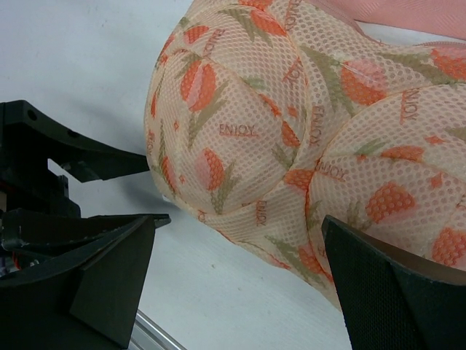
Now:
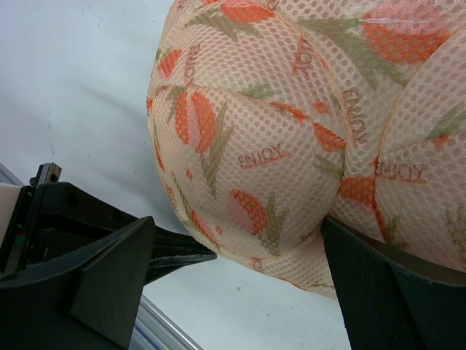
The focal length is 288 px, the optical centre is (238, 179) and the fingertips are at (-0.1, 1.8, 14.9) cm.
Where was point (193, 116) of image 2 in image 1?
[198, 81]
